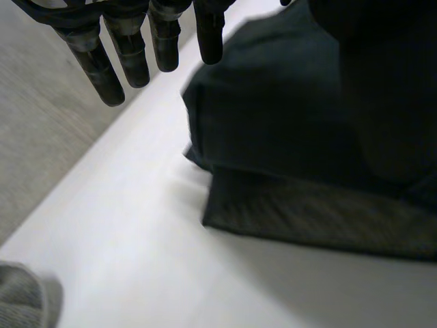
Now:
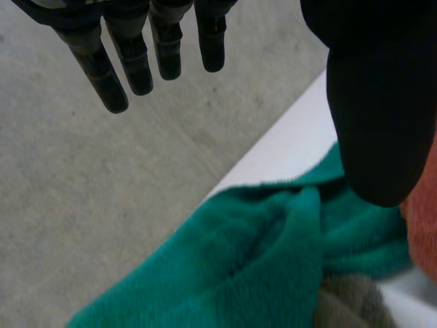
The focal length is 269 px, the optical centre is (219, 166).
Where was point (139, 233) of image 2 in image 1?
[0, 207]
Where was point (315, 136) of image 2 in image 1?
[165, 106]
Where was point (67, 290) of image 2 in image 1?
out of view
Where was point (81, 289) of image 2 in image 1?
out of view
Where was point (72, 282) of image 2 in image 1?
out of view
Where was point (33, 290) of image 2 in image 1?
out of view
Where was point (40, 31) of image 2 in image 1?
out of view
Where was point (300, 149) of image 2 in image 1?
[150, 120]
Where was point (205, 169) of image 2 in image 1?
[73, 134]
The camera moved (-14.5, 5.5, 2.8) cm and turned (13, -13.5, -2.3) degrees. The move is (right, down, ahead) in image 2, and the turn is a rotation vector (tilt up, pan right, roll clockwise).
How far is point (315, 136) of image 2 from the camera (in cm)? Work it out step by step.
Same point in image 1: (165, 106)
Lens distortion: small
Corrected for the turn = (165, 106) rotated by (-13, 13.5, 2.3) degrees = (231, 168)
Parallax in x = 231 − 315 = -84 px
Pixels from centre = 231 − 219 = 12 px
Depth = (focal length × move right − pixels from centre × move ahead) / parallax = (269 × (-14.5) − 12 × 2.8) / (-84) = (-3900.5 − 33.6) / (-84) = -3934.1 / (-84) = 46.8 cm
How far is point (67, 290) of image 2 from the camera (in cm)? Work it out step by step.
Same point in image 1: out of view, so can't triangulate
Depth by eye ≈ 51.7 cm
